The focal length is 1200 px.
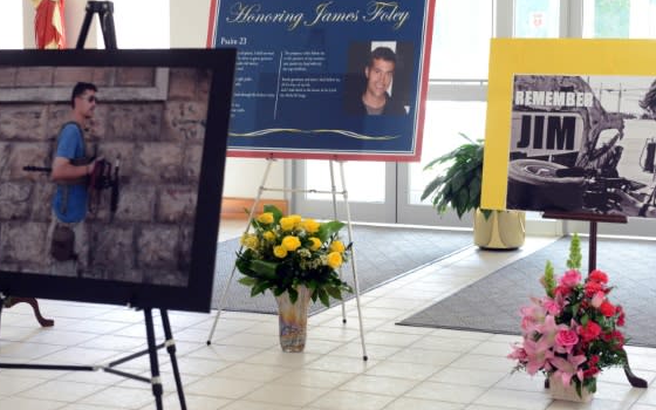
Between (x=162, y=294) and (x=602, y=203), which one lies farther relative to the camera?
(x=602, y=203)

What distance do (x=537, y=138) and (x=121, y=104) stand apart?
7.76 ft

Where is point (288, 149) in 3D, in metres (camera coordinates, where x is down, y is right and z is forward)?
(-0.26, -0.19, 5.64)

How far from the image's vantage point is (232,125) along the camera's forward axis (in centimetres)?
585

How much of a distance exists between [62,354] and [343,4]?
2097mm

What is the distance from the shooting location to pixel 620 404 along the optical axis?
15.2 feet

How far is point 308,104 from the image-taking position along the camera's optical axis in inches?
222

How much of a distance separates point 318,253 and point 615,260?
11.5 feet

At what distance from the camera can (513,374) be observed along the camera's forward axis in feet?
16.8

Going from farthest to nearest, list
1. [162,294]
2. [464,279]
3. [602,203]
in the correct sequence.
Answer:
[464,279]
[602,203]
[162,294]

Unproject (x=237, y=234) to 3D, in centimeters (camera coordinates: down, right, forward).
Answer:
(24, -72, 949)

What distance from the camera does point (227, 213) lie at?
1043cm

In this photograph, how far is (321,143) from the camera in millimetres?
5594

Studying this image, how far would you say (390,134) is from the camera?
5.49 metres

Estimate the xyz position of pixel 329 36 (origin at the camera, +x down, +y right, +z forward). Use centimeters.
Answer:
(-80, 1, 566)

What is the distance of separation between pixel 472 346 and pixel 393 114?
45.8 inches

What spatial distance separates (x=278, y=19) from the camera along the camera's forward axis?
578 cm

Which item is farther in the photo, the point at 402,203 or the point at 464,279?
the point at 402,203

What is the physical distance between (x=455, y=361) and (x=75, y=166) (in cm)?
260

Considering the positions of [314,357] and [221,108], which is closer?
[221,108]

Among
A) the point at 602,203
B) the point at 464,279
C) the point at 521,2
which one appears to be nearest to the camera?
the point at 602,203

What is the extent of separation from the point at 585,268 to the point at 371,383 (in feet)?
10.0

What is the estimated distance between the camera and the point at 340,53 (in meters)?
5.65
